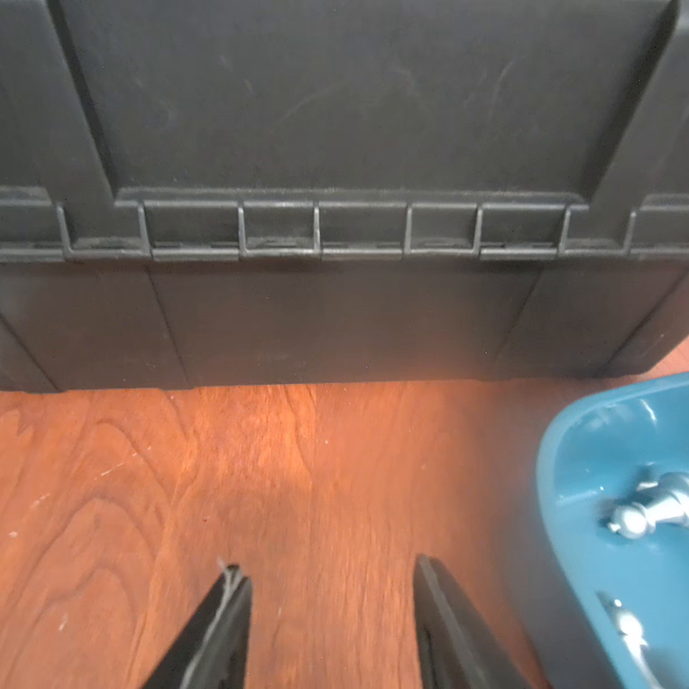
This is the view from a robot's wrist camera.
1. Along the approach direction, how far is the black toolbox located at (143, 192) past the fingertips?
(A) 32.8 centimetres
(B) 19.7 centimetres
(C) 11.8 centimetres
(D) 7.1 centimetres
D
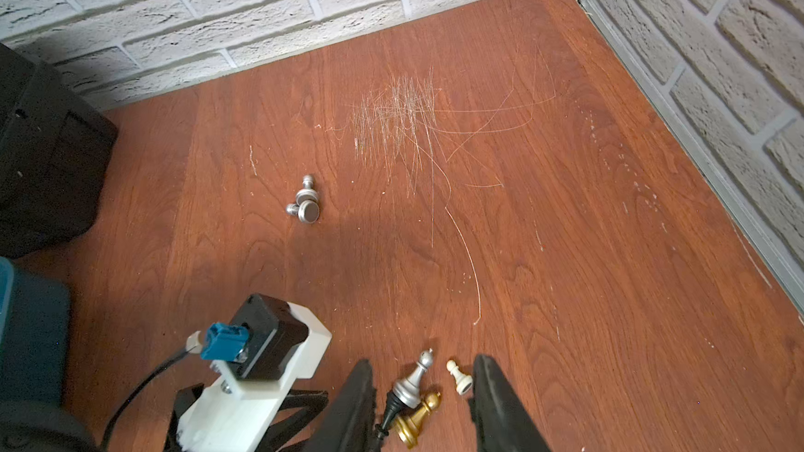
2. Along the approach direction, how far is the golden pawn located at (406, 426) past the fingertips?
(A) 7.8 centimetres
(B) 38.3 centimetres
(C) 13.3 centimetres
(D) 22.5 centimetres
A
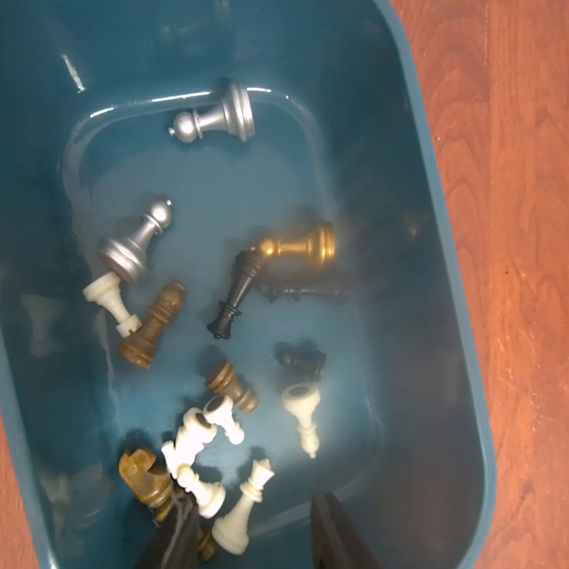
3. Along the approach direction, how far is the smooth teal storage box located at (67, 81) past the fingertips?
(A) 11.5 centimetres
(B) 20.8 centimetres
A
